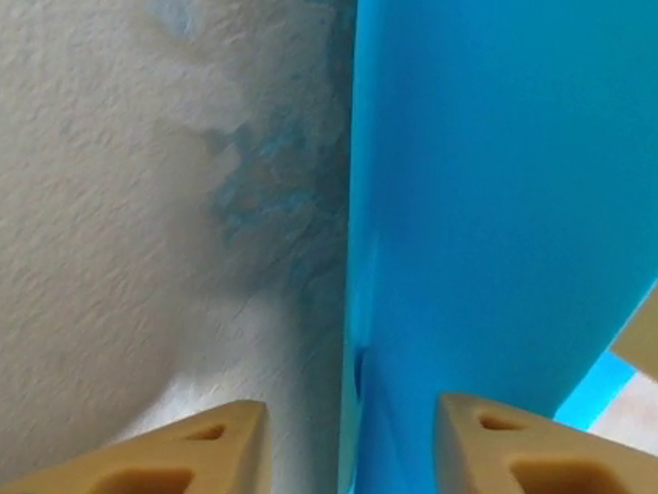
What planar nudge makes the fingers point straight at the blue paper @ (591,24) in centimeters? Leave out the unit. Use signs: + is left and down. [-3.1, -5.8]
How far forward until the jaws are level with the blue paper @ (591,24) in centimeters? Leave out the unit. 1.0
